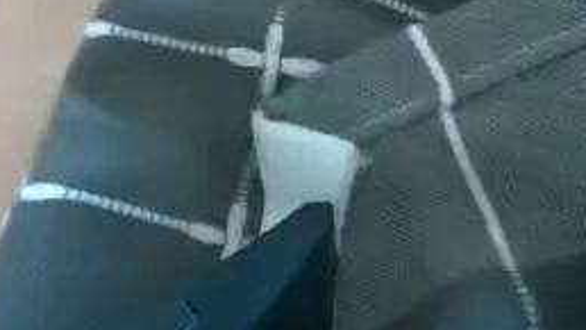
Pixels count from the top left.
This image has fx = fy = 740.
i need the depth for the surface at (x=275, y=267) 0.084 m
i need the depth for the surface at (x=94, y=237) 0.109 m
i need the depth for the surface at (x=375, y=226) 0.109 m
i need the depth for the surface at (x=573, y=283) 0.104 m
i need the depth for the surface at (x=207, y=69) 0.117 m
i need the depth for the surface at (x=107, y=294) 0.109 m
